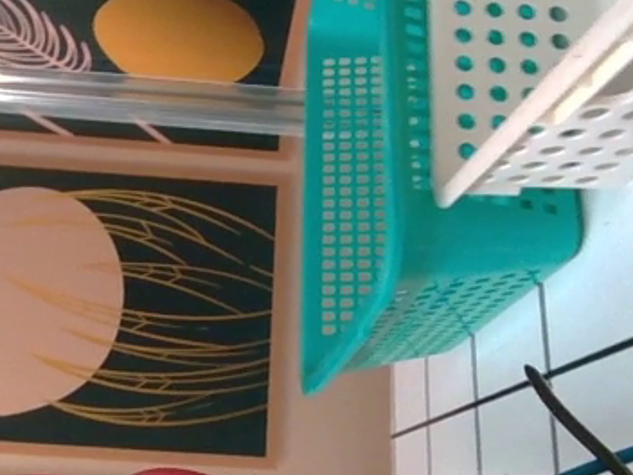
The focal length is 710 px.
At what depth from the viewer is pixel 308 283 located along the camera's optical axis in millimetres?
549

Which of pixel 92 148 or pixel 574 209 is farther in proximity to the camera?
pixel 92 148

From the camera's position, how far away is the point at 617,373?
318mm

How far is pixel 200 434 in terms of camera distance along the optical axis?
0.709 m

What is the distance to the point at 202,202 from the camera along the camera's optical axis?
80.8 centimetres

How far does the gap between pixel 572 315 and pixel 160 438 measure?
0.473 meters

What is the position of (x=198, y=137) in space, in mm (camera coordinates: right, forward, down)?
(-140, 839, -117)

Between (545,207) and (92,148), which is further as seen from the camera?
(92,148)

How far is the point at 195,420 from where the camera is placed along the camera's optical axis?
714 mm

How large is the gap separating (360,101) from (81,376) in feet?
1.288

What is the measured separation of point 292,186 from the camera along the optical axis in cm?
83.4

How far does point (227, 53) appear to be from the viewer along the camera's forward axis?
30.79 inches

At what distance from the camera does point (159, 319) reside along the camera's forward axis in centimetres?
74.8

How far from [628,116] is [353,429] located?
54.0 centimetres

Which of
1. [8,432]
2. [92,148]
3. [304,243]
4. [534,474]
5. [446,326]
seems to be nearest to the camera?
[534,474]

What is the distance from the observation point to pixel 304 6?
28.23 inches

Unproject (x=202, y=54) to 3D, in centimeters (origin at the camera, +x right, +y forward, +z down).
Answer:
(-12.6, 78.1, -19.9)

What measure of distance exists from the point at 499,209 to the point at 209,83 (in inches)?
22.08

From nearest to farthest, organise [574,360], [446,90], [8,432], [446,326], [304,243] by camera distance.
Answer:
[446,90]
[574,360]
[446,326]
[304,243]
[8,432]

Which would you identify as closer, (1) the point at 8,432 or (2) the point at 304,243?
(2) the point at 304,243

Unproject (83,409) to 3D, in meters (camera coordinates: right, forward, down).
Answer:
(-0.238, 0.699, 0.176)

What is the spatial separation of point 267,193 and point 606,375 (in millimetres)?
545

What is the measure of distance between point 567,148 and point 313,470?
521mm
